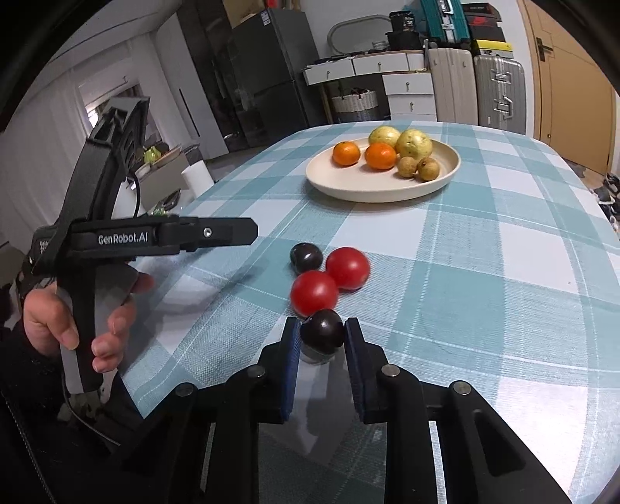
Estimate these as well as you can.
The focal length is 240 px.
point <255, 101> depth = 192.0 cm
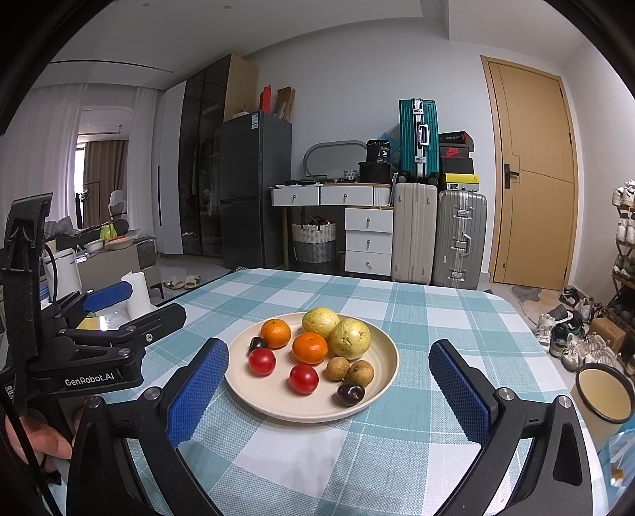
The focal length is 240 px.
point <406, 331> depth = 38.0 cm
